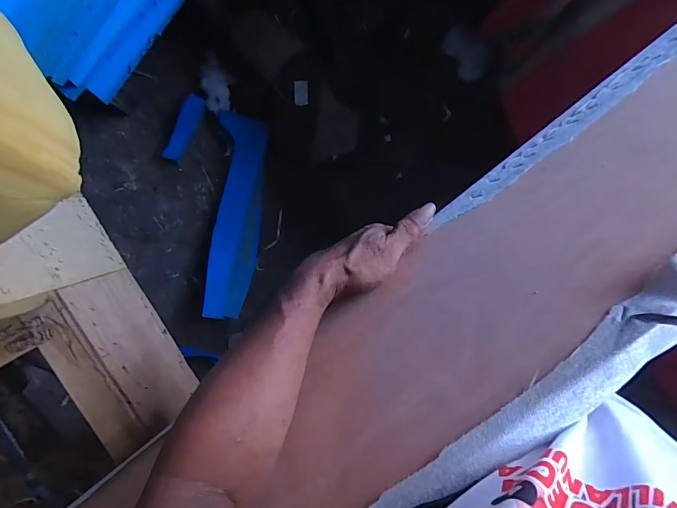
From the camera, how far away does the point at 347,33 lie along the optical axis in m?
1.102

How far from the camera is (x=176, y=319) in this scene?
3.593 feet

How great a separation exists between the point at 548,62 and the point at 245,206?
81.7cm

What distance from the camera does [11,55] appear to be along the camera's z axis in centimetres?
19.3

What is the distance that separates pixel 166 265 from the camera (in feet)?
3.656

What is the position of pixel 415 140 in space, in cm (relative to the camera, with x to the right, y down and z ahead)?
(21.8, -32.4, 117.9)

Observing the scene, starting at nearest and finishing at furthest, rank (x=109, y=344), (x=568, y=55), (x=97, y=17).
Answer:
(x=109, y=344)
(x=97, y=17)
(x=568, y=55)

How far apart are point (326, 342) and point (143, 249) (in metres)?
0.921

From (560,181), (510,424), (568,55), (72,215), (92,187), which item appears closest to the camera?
(510,424)

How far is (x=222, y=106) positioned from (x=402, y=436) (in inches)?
39.17

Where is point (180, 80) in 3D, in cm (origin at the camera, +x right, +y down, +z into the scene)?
(-43.3, -47.1, 109.0)

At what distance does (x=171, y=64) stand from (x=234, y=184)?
0.357 meters

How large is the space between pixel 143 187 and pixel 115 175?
0.077 metres

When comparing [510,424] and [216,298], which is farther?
[216,298]

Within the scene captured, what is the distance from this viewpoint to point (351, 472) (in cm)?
30.4

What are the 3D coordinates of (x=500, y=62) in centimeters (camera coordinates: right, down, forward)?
(39.9, -47.2, 103.7)

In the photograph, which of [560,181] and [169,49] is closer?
[560,181]

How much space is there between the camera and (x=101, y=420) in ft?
1.535

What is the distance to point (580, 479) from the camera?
0.261 meters

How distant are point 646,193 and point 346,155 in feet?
2.926

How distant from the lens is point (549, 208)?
0.359 metres

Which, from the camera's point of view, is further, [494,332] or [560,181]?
[560,181]

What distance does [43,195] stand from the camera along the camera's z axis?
220mm
